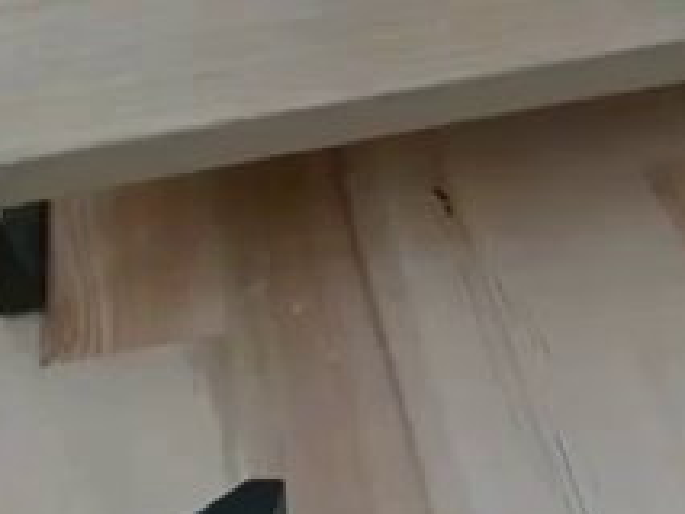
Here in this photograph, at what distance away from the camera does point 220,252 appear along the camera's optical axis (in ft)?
0.870

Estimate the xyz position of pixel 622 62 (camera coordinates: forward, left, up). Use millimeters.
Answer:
(234, -62, 43)

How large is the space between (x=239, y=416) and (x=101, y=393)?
0.033 metres

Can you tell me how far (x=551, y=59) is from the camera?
0.761 ft

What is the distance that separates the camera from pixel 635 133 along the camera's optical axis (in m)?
0.280

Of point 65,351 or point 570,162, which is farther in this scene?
point 570,162

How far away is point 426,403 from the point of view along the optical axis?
22.9cm

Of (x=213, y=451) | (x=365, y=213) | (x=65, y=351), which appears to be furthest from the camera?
(x=365, y=213)

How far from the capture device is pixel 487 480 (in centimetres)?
21.5

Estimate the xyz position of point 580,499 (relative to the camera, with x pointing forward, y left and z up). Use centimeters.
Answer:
(21.0, -4.9, -5.0)

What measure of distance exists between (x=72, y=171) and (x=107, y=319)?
0.136ft

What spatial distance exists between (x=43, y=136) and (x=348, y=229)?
0.076 metres

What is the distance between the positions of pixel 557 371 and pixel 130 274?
10.6cm

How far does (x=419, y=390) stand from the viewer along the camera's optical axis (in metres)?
0.232

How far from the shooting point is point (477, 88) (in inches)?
9.15

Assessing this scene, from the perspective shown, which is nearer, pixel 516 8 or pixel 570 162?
pixel 516 8

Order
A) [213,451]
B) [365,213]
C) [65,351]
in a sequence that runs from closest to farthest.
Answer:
[213,451] < [65,351] < [365,213]

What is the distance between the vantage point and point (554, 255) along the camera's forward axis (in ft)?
0.834

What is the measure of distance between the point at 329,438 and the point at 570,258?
0.245ft

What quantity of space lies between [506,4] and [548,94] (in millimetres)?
25

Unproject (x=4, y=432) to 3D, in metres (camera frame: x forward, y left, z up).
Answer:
(0.235, 0.073, -0.039)

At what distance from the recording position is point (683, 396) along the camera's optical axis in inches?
8.81

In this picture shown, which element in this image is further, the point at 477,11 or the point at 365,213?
the point at 365,213
